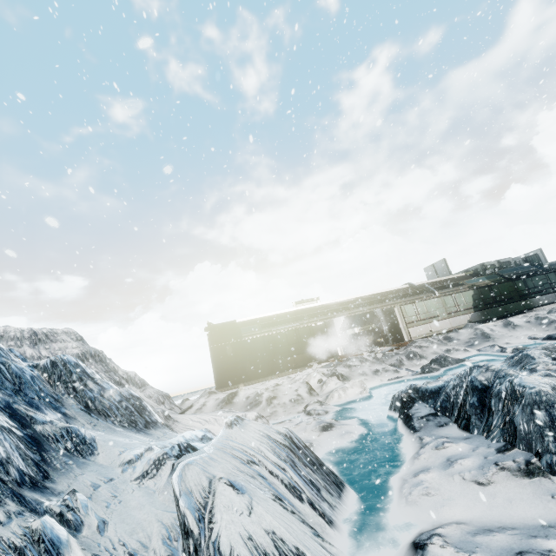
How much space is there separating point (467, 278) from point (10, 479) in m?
30.6

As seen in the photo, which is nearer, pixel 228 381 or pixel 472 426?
pixel 472 426

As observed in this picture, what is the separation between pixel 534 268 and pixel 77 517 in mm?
32422

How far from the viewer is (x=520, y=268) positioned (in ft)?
78.9

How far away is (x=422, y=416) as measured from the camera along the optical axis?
6.87m

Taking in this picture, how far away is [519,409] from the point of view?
4.54m

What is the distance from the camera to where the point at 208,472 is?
12.7 feet

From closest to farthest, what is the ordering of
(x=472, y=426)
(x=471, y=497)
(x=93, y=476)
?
(x=471, y=497) → (x=93, y=476) → (x=472, y=426)

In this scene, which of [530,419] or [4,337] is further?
[4,337]

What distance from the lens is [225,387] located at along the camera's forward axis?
57.9 feet

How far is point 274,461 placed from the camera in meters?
4.44

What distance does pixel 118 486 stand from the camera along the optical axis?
4.70 meters

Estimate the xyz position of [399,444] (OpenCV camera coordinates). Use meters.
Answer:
(2.84, 3.89, 6.51)

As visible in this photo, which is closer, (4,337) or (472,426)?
(472,426)

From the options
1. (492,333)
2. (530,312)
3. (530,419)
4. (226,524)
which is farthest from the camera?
(530,312)

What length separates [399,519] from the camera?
398 centimetres

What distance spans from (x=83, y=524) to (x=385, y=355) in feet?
51.3

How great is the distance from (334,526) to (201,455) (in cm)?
214

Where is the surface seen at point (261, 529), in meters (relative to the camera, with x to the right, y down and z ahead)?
(-0.20, 2.96, 3.28)

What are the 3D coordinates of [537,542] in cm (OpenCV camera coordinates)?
(262, 267, 281)

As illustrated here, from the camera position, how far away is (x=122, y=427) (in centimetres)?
695

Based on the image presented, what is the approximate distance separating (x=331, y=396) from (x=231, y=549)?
30.4ft

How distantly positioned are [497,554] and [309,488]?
2.36 metres
